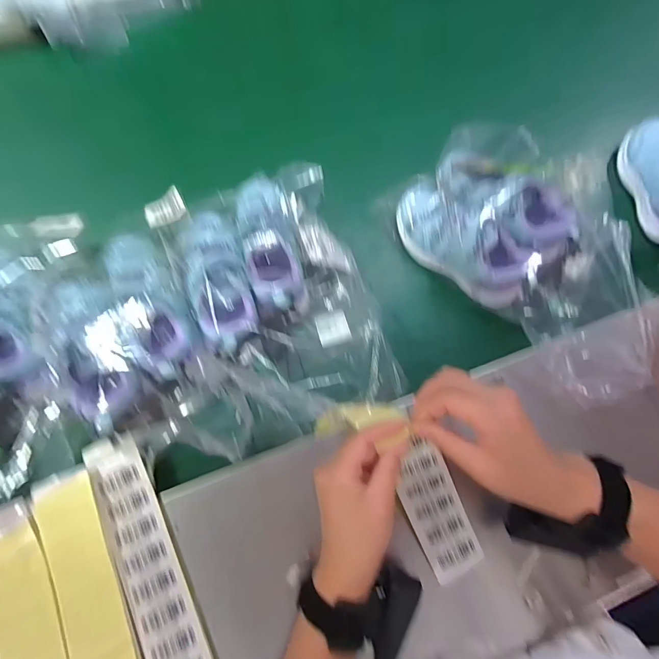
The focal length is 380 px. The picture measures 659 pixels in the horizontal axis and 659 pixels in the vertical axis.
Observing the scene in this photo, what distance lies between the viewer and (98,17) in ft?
1.893

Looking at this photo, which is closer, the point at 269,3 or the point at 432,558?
the point at 432,558

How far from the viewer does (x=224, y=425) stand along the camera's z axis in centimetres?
38.3

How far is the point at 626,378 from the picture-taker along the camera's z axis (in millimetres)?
374

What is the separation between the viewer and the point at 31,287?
1.335 ft

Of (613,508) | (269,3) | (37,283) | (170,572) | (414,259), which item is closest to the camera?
(613,508)

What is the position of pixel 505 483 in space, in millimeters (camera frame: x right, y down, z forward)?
(136, 119, 297)

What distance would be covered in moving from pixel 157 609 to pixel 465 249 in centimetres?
47.0

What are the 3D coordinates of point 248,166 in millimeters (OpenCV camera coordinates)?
(-119, -239, 561)

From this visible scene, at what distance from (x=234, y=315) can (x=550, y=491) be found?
312 mm

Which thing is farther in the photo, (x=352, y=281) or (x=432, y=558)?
(x=352, y=281)

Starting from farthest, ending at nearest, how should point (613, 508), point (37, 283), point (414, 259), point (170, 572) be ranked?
point (414, 259) → point (37, 283) → point (170, 572) → point (613, 508)

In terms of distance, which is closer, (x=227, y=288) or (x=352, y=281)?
(x=227, y=288)

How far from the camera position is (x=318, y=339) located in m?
0.455

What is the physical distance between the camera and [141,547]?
362mm

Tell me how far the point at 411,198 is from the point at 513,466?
0.320m

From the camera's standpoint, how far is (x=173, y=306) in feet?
1.351

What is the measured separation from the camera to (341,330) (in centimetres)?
45.9

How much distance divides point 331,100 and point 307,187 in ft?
0.609

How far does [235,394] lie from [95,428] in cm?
13.3

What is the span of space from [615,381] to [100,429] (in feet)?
1.651

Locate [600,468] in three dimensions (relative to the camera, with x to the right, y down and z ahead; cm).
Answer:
(22.0, 11.3, 31.2)

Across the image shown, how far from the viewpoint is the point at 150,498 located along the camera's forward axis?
37.5 centimetres
